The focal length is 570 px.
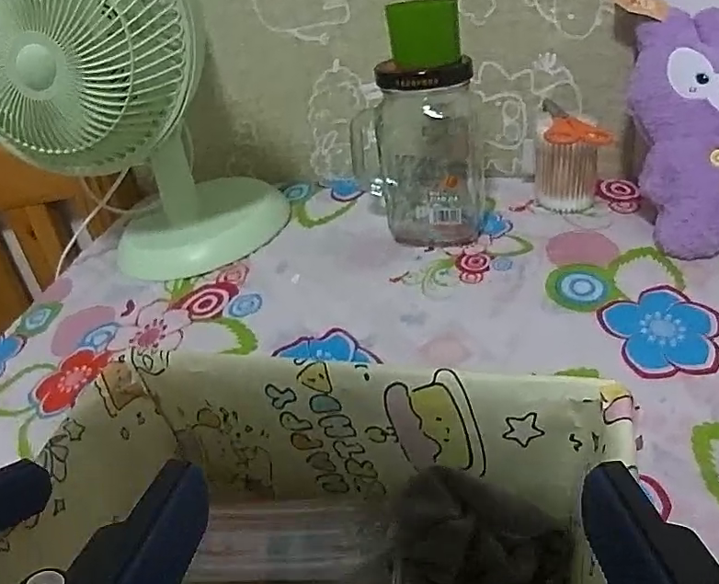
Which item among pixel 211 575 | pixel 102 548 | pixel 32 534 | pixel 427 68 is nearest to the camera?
pixel 102 548

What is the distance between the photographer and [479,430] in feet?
0.598

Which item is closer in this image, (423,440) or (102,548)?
(102,548)

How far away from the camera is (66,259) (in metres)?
0.711

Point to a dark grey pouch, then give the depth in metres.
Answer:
(473,540), 0.157 metres

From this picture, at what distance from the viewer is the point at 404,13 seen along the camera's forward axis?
35.9 centimetres

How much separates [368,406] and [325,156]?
0.428 metres

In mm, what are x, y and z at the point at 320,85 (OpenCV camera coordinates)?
(-40, -205, 536)

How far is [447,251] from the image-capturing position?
43.4 cm

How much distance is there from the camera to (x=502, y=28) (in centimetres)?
46.3

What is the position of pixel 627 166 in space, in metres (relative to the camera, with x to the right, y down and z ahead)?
(0.260, -0.126, 0.500)

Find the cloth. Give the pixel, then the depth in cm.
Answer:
(675, 333), 31.5 cm

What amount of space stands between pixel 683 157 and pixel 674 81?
64 mm

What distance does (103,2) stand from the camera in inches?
11.93

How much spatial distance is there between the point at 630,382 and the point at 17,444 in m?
0.390

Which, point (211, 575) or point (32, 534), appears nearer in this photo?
point (32, 534)

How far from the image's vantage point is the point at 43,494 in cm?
15.4

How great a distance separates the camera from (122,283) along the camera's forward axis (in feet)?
1.567

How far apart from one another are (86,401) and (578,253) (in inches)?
13.62

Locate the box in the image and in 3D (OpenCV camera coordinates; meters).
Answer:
(399,416), at (0.013, 0.042, 0.189)

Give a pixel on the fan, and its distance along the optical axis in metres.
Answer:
[75, 57], 0.323 metres
